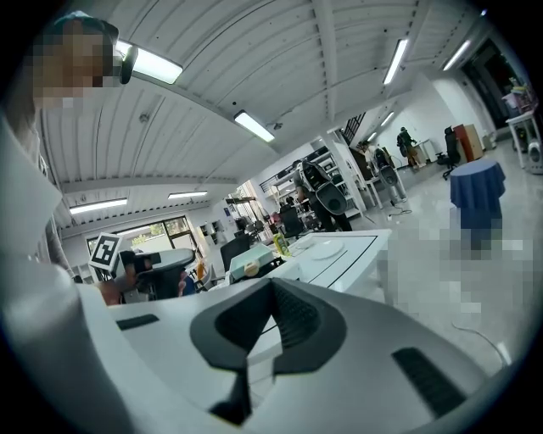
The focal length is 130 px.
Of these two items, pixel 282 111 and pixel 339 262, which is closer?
pixel 339 262

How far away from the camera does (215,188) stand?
4175 millimetres

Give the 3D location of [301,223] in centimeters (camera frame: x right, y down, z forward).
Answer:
(76.1, 17.0, 314.4)

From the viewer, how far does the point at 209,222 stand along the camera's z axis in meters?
4.522

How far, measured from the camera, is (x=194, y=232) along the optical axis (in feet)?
14.090

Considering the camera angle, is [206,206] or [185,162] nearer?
[185,162]

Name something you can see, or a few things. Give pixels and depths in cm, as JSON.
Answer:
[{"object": "pan", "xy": [246, 254], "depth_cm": 56.2}]

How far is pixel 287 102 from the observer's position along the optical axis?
202.1 cm

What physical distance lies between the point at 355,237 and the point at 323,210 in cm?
129.6

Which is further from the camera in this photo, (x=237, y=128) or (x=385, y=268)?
(x=237, y=128)

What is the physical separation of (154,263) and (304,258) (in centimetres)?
54.3

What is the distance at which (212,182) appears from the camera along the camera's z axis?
3.654 metres

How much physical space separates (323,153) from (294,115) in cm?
123.5

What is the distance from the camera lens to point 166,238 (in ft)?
12.135

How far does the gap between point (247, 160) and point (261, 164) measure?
0.634 meters

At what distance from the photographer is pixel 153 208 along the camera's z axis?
3353 mm

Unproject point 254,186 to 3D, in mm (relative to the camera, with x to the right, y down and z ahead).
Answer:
(-613, -1128, 4771)

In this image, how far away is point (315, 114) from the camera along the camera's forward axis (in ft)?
8.631
